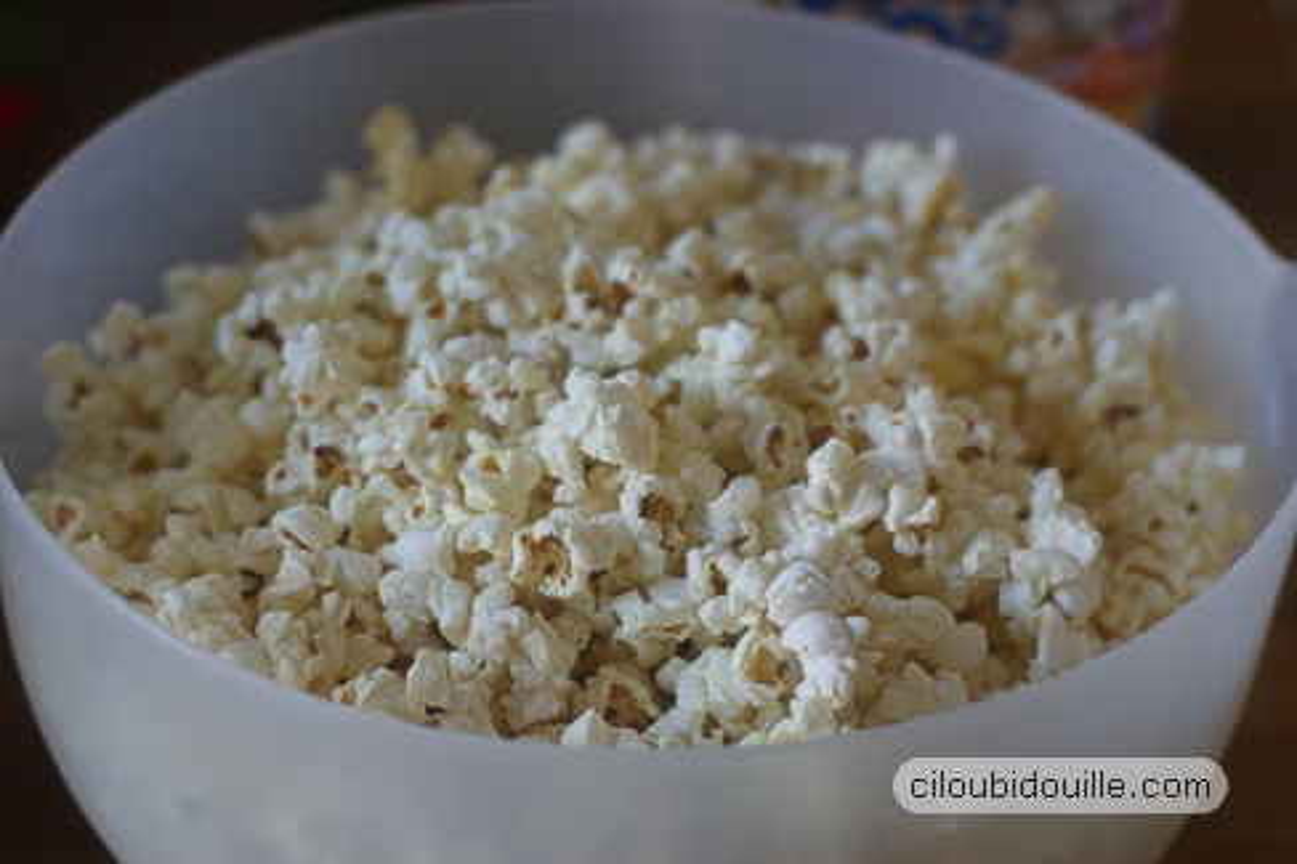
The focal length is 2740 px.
Let me know the depth of the pile of popcorn near [636, 439]. I need it in centimetres. Round it.

~53cm

From the camera's point of view, is point [1125, 713] or point [147, 453] farther away?

Point [147, 453]

Depth of point [963, 517] from the viewer? I need it in centimetres. Round it.

~54cm

From the camera, how far is point [479, 439]? I need it in centimetres. Round it.

~54cm

Please compute the straight-line distance between the pile of popcorn near [636, 439] and point [1125, 713]. I need it in centimetres. Round it.

~11cm

Point [147, 453] and point [963, 517]: distance? I need it in centimetres. Round it.

~17cm

